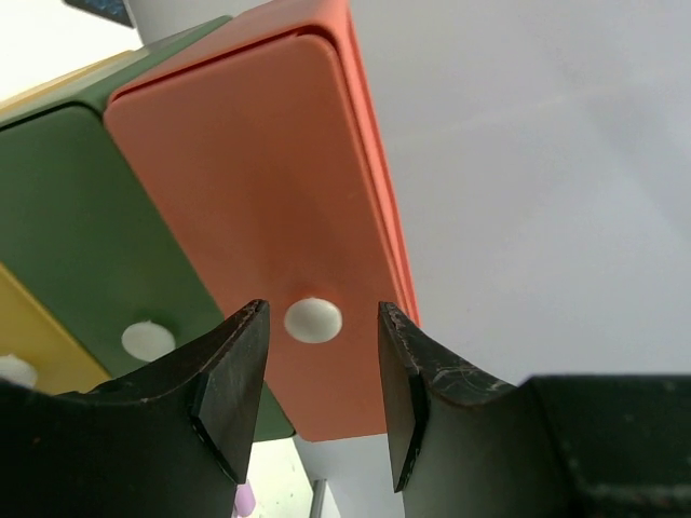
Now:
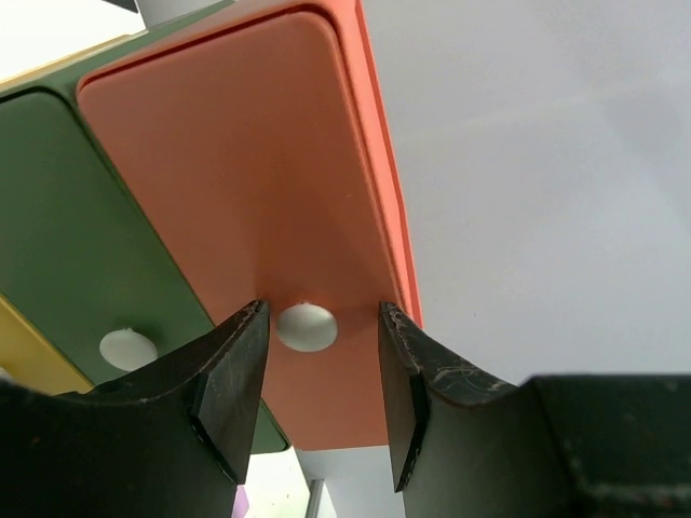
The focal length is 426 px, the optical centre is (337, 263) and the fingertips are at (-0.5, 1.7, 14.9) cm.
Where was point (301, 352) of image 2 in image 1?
[308, 343]
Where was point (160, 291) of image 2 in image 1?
[174, 285]
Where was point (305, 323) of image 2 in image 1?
[312, 315]
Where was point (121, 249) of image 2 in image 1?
[138, 247]
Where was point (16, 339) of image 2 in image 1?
[41, 333]
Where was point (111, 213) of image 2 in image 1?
[129, 214]
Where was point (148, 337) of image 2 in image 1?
[167, 328]
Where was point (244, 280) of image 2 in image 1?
[254, 276]
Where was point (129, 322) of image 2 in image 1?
[149, 314]
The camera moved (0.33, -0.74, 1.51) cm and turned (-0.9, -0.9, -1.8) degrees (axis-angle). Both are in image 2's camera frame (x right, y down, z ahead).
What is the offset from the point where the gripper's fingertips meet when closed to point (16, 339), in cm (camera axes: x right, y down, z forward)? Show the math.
Match in image 1: (41, 333)
Lens distortion: small
Without the rotation = (41, 333) rotated by (0.9, 0.9, 1.8) degrees = (50, 316)
Shift in x = 50 - 16 = 34 px
Pixels from centre = 50 - 337 = -287 px
Depth = (focal length · move right - pixels from centre · move ahead) / shift = (426 · 0.33 - (-287) · 1.51) / 34 = (140.58 - (-433.37)) / 34 = 573.95 / 34 = 16.9 cm
Right of the camera ≈ -12.9 cm
Down from the camera ≈ 3.1 cm
Offset = (right, down, depth) - fingertips = (-12.9, 3.1, 16.9) - (-0.5, 1.7, 14.9) = (-12.4, 1.4, 2.0) cm
Between the fingers? no
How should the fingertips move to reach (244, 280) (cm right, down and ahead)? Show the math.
Match in image 1: (254, 276)
Lens distortion: small
Without the rotation = (254, 276) rotated by (0.9, 0.9, 1.8) degrees = (261, 267)
Shift in x = 261 - 244 = 17 px
Pixels from centre = 261 - 337 = -76 px
Depth = (focal length · move right - pixels from centre · move ahead) / shift = (426 · 0.33 - (-76) · 1.51) / 17 = (140.58 - (-114.76)) / 17 = 255.34 / 17 = 15.0 cm
Right of the camera = (x - centre x) · depth / focal length = (244 - 337) · 15.0 / 426 = -3.3 cm
Down from the camera = (y - centre y) · depth / focal length = (280 - 263) · 15.0 / 426 = 0.6 cm
Offset = (right, down, depth) - fingertips = (-3.3, 0.6, 15.0) - (-0.5, 1.7, 14.9) = (-2.8, -1.1, 0.1) cm
Between the fingers? maybe
